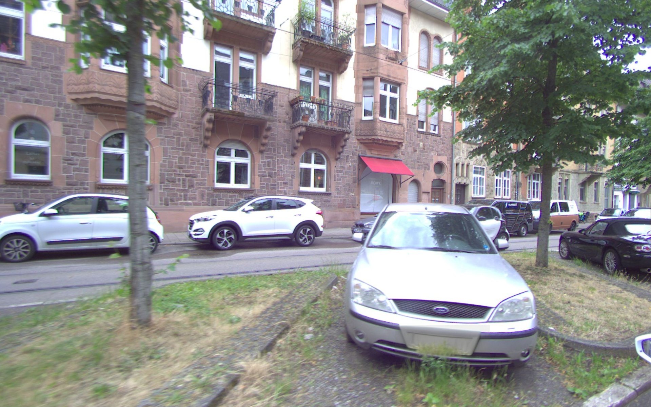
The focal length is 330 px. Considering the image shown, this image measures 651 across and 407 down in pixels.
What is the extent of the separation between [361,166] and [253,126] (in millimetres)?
6051

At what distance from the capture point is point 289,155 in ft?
51.4

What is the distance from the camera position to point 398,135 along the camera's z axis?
59.2ft

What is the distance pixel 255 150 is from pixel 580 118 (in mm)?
11930

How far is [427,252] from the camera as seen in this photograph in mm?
3447

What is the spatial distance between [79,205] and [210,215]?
3.10 m

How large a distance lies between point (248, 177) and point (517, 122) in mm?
11311

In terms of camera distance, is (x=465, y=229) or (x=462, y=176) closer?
(x=465, y=229)

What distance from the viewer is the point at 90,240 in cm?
813

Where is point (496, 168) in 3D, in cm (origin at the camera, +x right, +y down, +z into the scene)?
(350, -75, 693)

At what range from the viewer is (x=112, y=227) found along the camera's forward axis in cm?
835

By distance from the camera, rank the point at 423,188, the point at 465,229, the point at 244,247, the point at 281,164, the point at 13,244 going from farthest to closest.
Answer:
1. the point at 423,188
2. the point at 281,164
3. the point at 244,247
4. the point at 13,244
5. the point at 465,229

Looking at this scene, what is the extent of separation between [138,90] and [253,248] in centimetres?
699

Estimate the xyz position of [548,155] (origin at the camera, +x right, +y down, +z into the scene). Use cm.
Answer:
(402, -88, 611)

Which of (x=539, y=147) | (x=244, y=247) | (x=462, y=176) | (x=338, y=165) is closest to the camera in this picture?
(x=539, y=147)

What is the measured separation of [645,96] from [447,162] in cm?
1671

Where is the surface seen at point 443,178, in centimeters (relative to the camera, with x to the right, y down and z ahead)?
(740, -166, 2132)

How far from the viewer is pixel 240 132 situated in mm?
14389

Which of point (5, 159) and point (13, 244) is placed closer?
point (13, 244)

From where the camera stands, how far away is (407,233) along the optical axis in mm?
5088

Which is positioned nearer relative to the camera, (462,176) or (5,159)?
(5,159)

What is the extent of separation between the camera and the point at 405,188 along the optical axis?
64.2 ft

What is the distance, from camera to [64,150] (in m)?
11.4
